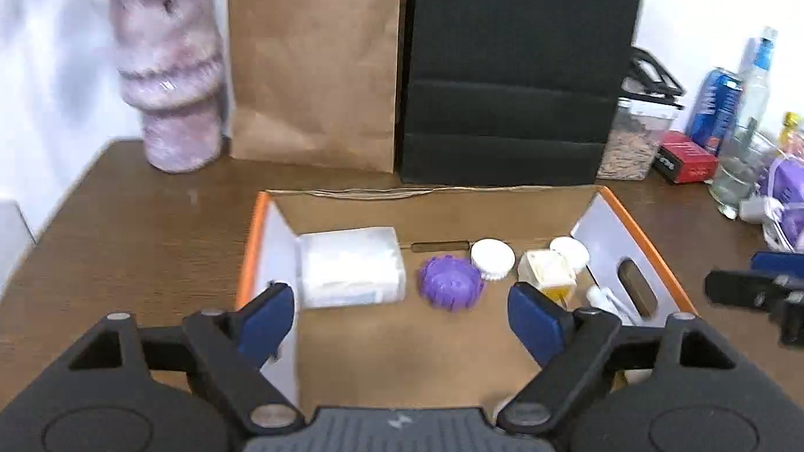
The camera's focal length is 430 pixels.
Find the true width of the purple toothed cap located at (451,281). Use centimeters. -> 5.7
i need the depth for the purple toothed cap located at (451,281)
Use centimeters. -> 36.2
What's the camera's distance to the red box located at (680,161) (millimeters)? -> 542
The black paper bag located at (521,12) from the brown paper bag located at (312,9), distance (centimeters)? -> 22.7
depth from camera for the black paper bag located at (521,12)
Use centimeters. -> 41.5
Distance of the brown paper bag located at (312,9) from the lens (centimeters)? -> 44.8
